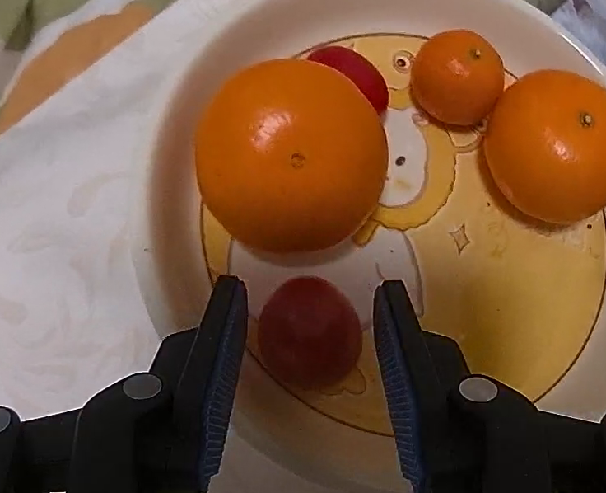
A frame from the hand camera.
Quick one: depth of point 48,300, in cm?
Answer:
about 16.3 centimetres
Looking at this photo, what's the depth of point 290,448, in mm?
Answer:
about 128 millimetres
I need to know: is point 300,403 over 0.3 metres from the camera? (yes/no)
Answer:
no
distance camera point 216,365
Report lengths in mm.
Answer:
about 91 millimetres
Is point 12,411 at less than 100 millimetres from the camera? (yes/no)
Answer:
yes
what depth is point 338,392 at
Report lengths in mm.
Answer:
about 160 millimetres
